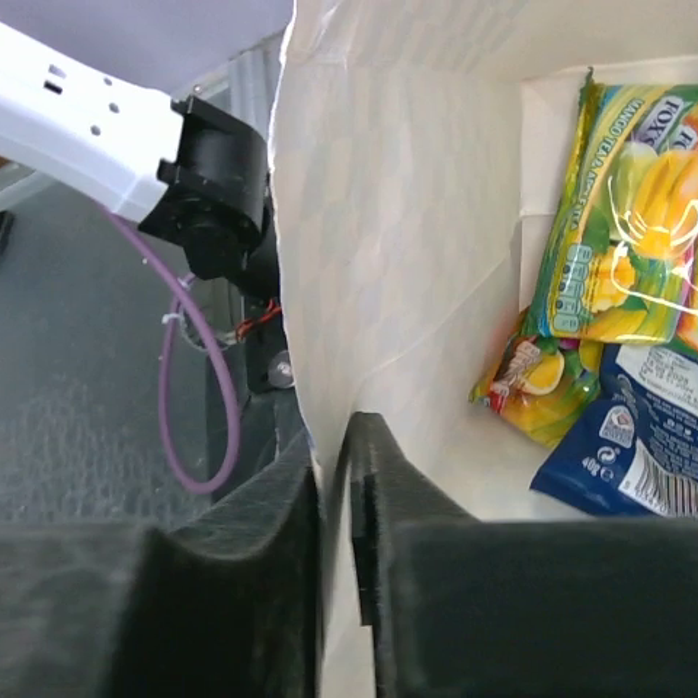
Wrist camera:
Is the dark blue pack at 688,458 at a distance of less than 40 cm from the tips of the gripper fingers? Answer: yes
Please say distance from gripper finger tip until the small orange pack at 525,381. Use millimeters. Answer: about 148 mm
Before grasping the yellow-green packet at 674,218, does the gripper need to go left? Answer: no
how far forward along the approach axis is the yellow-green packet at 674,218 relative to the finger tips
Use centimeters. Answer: about 12.2 cm
